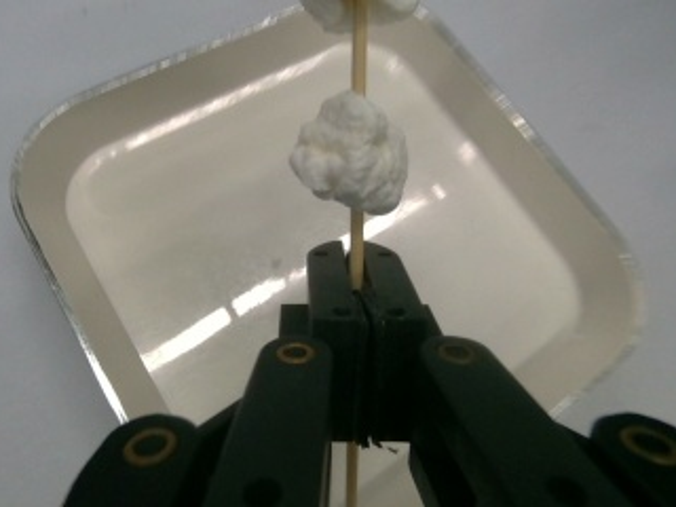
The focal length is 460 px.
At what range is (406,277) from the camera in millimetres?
93

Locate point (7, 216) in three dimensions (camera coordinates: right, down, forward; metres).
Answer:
(-0.102, -0.011, 0.133)

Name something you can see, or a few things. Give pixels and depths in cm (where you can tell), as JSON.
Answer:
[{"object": "skewer", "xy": [358, 227]}, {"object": "white marshmallow", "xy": [351, 151]}, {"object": "tray", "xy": [53, 159], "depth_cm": 13.0}]

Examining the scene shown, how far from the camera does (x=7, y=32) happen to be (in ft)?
0.500

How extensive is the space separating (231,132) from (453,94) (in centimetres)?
8.2

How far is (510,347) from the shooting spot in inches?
5.92

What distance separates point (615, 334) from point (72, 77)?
0.643ft

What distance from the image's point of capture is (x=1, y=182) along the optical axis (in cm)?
13.5

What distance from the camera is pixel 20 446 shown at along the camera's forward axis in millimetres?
114

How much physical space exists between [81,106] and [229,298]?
0.237 feet

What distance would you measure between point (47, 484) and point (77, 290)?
5.1cm

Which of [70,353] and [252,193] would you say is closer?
[70,353]

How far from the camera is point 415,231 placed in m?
0.157

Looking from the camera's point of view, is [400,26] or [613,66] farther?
[613,66]

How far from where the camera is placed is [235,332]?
0.439 ft

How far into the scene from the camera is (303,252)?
146 millimetres

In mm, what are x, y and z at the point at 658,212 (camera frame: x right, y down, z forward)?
(120, -16, 182)

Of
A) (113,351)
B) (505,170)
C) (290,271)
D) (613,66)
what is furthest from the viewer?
(613,66)
